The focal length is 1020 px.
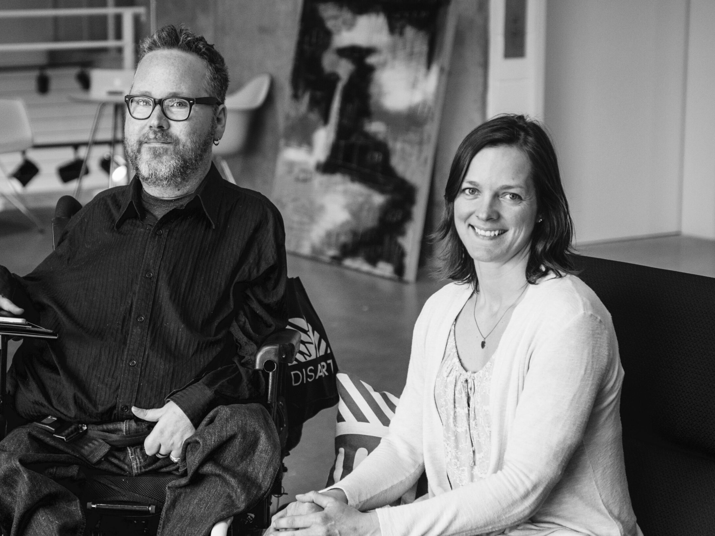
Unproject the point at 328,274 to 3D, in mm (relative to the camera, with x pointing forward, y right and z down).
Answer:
(6201, -178, 38)

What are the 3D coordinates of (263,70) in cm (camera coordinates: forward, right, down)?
(754, -70, -147)

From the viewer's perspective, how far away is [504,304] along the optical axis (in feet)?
6.13

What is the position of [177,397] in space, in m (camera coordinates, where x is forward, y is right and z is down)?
(2.12, -0.38, 0.27)

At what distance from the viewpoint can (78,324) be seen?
2278mm

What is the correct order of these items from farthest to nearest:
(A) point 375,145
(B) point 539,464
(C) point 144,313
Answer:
(A) point 375,145
(C) point 144,313
(B) point 539,464

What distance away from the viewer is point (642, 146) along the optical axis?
6.92 metres

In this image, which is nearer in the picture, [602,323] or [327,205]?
[602,323]

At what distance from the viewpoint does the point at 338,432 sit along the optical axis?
2.43 metres

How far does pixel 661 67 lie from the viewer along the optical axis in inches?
272

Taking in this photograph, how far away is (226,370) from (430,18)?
13.2 feet

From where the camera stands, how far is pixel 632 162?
6.88 metres

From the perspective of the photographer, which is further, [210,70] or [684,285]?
[210,70]

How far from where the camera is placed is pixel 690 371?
1.88 meters

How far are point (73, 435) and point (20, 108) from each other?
6.05m

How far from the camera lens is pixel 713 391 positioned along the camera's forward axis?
6.06ft

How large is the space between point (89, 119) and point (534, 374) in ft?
30.4

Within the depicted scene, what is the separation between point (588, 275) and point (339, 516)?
746 mm

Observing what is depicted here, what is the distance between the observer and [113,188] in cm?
251

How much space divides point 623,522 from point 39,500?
1.09 metres

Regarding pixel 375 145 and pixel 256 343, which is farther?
pixel 375 145

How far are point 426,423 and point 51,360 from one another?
0.89m

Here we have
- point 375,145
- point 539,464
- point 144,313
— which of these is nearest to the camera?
point 539,464
